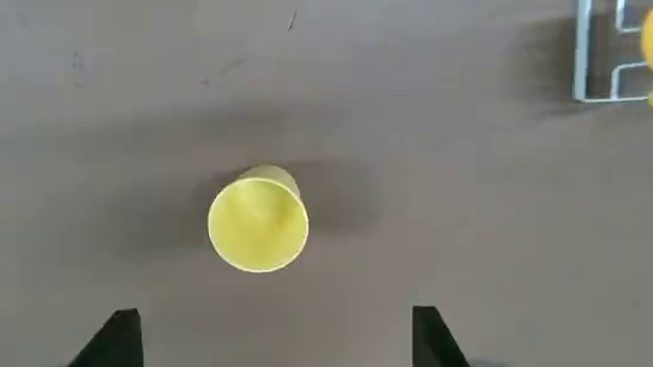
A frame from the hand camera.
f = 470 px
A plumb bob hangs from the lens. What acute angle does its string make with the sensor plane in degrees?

73 degrees

